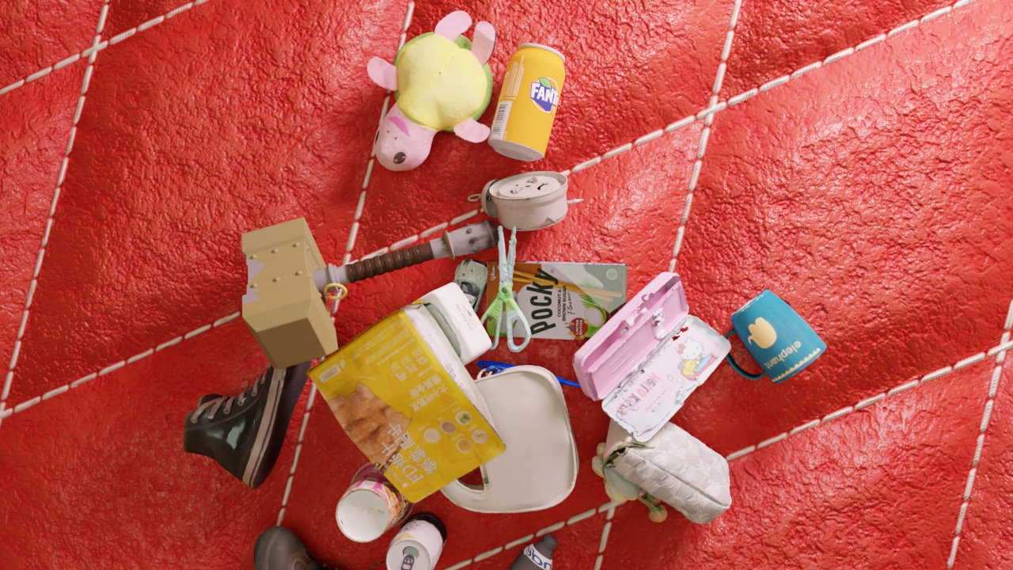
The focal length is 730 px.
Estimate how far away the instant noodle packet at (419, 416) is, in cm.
92.6
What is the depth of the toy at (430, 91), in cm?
98.9
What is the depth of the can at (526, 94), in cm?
98.3
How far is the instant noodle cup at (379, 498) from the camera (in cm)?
96.8
